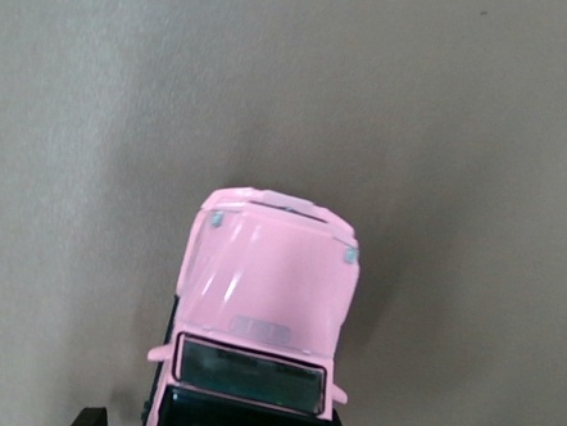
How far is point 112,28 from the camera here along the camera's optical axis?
0.146m

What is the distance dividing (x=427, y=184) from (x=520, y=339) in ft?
0.214

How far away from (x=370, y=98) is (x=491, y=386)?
0.110m

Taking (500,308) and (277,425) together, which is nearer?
(277,425)

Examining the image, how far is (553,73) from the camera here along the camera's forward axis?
0.170 metres

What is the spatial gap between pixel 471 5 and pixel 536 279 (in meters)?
0.093

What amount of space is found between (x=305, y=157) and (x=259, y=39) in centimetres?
3.8

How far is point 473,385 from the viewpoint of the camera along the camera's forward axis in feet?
0.582

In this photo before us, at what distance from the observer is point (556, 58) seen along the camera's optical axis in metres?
0.169

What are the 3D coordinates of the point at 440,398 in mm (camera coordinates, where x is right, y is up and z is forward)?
(55, -65, 176)

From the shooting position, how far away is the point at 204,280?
5.09 inches

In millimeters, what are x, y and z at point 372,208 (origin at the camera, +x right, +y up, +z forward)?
(29, 1, 165)

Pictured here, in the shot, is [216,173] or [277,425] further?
[216,173]

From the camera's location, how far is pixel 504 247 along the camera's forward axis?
0.174 meters

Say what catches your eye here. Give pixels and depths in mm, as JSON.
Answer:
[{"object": "pink hood", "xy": [268, 280], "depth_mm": 130}]

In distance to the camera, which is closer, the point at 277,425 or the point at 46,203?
the point at 277,425

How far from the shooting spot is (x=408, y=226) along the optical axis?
6.60 inches

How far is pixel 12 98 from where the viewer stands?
143 millimetres
